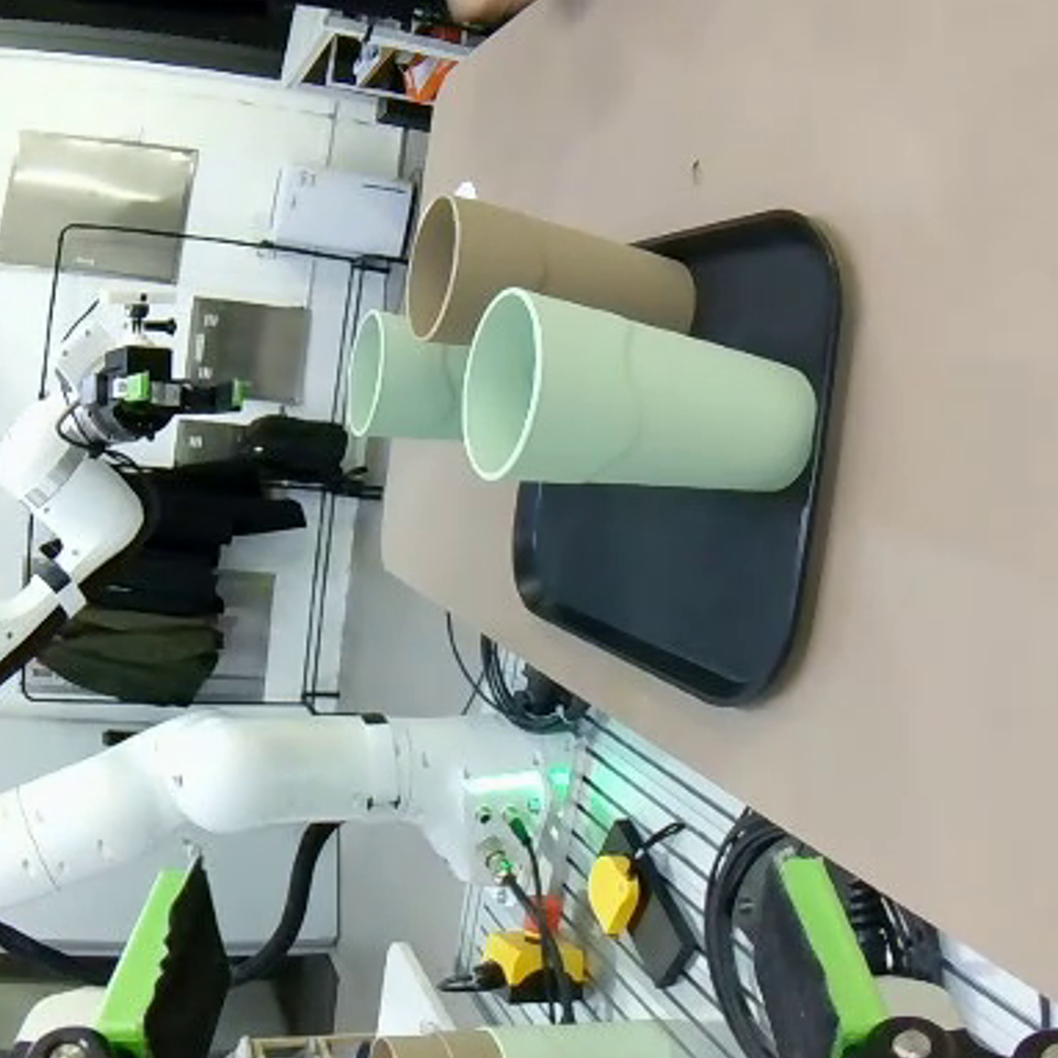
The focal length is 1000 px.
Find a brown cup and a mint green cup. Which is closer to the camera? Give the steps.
Brown cup: at (473, 249), depth: about 50.8 cm
Mint green cup: at (578, 393), depth: about 40.9 cm
Comparison: 40.9 < 50.8
Answer: mint green cup
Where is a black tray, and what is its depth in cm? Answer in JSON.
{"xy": [683, 581], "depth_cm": 57.9}
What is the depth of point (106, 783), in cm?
91.6
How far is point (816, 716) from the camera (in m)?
0.465
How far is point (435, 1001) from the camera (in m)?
1.175
